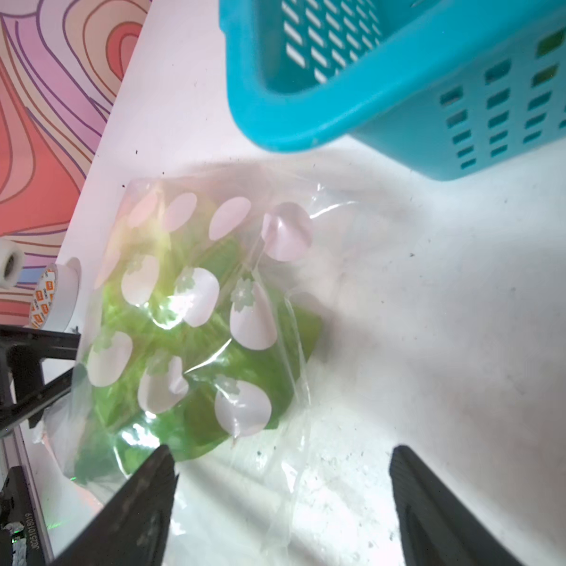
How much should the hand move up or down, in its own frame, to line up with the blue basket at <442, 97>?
3.6 in up
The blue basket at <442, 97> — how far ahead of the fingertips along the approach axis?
1.4 in
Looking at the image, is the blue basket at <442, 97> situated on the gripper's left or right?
right
